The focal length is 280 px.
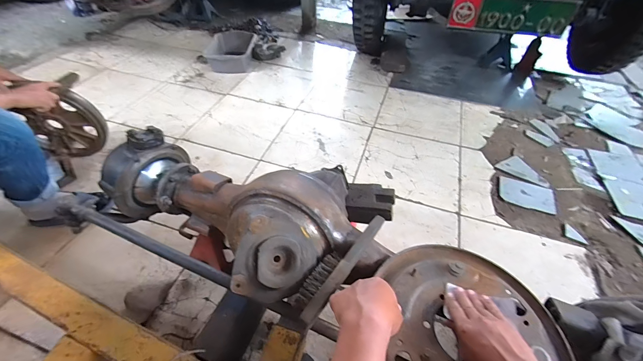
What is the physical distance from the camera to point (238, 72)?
1.627 meters

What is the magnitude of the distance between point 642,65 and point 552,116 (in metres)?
0.954

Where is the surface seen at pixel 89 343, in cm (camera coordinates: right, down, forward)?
(-47.5, 33.5, 58.0)

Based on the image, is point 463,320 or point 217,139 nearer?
point 463,320

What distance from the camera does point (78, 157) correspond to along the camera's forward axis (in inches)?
43.71

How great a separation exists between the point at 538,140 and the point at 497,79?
0.571 m

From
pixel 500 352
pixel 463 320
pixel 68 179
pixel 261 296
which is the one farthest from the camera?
pixel 68 179

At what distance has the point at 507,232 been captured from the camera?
96.0cm

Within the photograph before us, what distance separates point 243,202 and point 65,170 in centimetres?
92.7

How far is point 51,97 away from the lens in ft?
2.842

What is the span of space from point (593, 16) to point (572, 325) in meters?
1.429

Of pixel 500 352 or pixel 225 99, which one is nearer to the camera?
pixel 500 352

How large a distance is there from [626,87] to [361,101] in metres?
1.524

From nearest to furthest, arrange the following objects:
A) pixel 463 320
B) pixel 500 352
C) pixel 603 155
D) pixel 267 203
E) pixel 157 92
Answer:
pixel 500 352 < pixel 463 320 < pixel 267 203 < pixel 603 155 < pixel 157 92

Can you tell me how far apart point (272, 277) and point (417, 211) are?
714 millimetres

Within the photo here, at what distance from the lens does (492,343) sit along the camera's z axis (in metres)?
0.358

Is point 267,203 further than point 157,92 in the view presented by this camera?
No

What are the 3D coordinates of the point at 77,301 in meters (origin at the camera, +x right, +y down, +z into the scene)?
(-0.546, 0.272, 0.632)

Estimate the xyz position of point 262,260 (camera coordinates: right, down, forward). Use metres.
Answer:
(-0.092, 0.125, 0.441)

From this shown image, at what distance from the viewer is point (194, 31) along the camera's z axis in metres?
1.931

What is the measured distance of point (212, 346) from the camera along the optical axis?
1.876ft

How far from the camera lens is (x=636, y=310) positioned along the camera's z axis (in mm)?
457

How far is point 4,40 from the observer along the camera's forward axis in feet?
5.826
